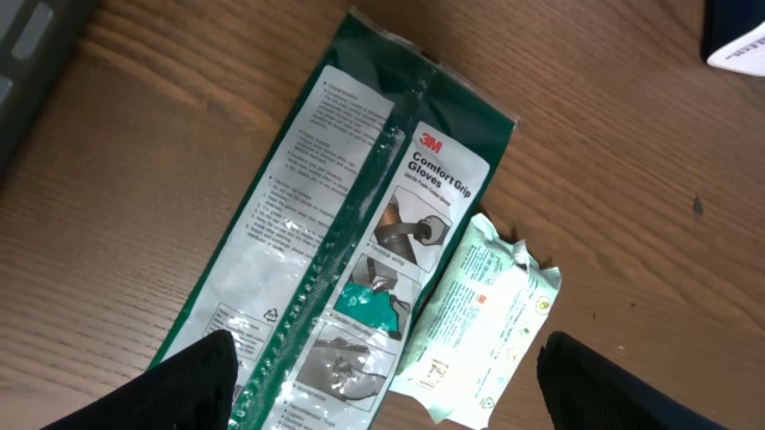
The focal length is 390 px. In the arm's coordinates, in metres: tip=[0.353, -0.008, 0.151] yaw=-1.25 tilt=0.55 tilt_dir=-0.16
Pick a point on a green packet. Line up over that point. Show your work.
Green packet: pixel (338, 243)
Spot straight below the gripper: (317, 275)
Error right in the image: about 0.012 m
Error up in the image: about 0.020 m
Image right, in the arm's axes = (cos(yaw), sin(yaw)) = (cos(-1.25), sin(-1.25)) = (0.315, -0.949)
Image up, in the arm's axes = (-sin(yaw), cos(yaw)) = (0.949, 0.315)
Move = error right * image right + error up * image up = 0.012 * (0.315, -0.949) + 0.020 * (0.949, 0.315) = (0.023, -0.005) m
Target = tip + move = (0.353, -0.008) + (0.023, -0.005) = (0.376, -0.013) m
Distance to move = sqrt(0.023^2 + (-0.005)^2) = 0.024 m
Already lined up (within 0.02 m)? 0.024 >= 0.02, so no
